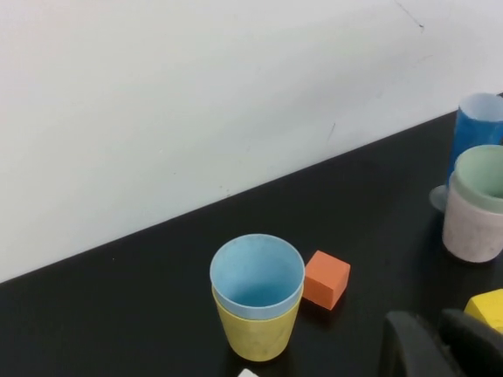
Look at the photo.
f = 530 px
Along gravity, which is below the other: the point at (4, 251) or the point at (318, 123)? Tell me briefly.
The one that's lower is the point at (4, 251).
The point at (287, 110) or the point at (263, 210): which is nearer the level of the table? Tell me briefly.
The one that's lower is the point at (263, 210).
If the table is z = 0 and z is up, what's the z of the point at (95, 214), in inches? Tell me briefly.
Measured up from the table, the point at (95, 214) is at 2 inches.
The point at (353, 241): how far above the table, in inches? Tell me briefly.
Measured up from the table, the point at (353, 241) is at 0 inches.
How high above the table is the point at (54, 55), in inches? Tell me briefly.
Relative to the table, the height of the point at (54, 55) is 9 inches.
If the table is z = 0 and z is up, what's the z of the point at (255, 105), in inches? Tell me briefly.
The point at (255, 105) is 5 inches above the table.
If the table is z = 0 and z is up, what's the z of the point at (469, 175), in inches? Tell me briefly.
The point at (469, 175) is 4 inches above the table.
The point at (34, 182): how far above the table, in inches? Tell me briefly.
Relative to the table, the height of the point at (34, 182) is 5 inches.
